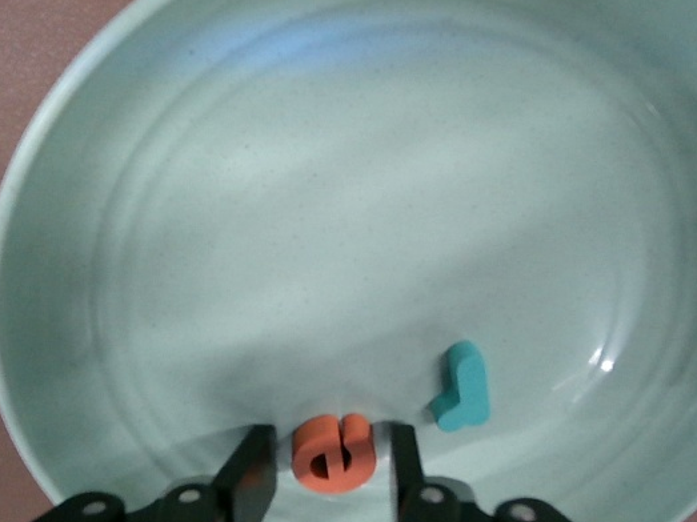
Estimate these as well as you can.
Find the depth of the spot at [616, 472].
about 16.2 cm

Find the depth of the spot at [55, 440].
about 12.8 cm

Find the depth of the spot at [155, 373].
about 14.2 cm

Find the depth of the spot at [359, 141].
about 12.3 cm

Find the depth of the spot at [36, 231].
about 10.8 cm

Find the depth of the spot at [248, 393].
about 15.0 cm

